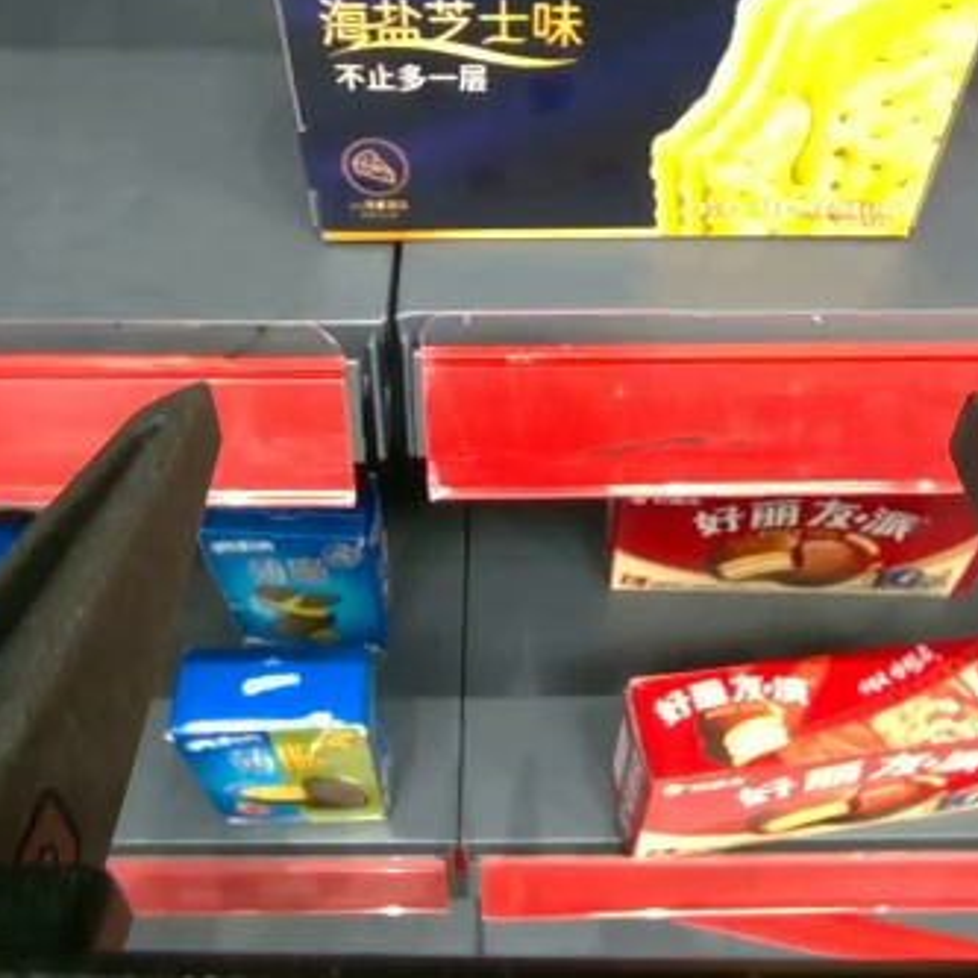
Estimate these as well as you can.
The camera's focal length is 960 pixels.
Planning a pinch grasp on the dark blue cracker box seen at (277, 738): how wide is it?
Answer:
10.2 cm
